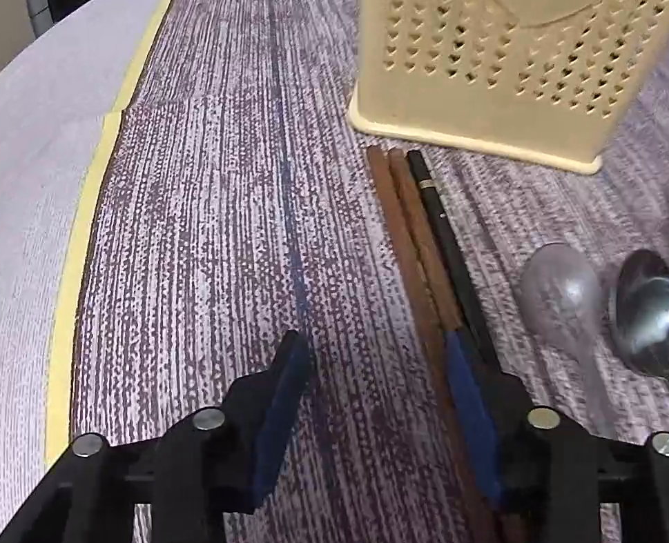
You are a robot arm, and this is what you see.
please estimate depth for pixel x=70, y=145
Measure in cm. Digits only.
18.6
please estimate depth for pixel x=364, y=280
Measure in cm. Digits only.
14.8
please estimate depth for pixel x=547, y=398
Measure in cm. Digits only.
12.4
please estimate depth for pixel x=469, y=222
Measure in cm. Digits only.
16.3
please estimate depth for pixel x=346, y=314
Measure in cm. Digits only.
14.1
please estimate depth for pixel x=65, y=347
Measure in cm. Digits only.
13.0
